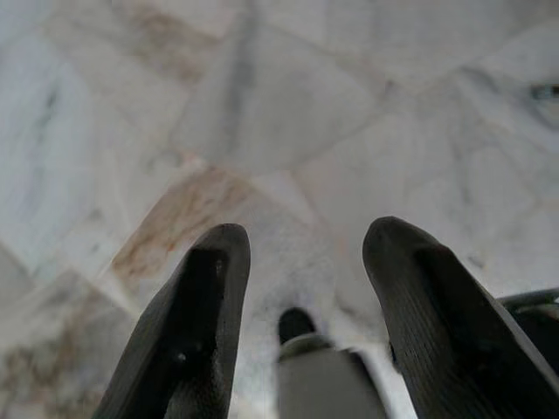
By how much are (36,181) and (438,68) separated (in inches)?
34.49

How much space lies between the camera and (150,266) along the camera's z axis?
25.87 inches

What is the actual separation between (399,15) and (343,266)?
599 mm

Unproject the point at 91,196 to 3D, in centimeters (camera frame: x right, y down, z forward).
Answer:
(-36.3, -2.6, 67.4)

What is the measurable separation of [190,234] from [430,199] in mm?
464

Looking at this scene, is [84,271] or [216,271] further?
[84,271]

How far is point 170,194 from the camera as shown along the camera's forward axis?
678mm

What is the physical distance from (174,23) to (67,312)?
0.638 metres

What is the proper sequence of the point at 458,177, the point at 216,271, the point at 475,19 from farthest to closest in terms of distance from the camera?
the point at 475,19 → the point at 458,177 → the point at 216,271

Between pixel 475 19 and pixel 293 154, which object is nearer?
pixel 293 154

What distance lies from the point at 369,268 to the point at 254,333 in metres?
0.577

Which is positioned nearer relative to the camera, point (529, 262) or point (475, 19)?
point (529, 262)

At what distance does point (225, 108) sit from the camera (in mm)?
716

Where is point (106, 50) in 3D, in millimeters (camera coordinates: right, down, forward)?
(-390, -357, 785)

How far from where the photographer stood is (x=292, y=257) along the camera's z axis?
66.1cm

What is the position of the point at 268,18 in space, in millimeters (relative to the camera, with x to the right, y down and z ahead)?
(-31, -433, 798)

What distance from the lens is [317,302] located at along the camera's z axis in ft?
2.126

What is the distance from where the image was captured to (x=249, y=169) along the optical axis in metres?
0.690

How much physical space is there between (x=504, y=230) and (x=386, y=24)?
0.519m

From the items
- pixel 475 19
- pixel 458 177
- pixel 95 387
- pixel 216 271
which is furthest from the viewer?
pixel 475 19

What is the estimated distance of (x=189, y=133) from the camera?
27.58 inches

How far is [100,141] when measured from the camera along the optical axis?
2.294ft

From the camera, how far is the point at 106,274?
652 mm
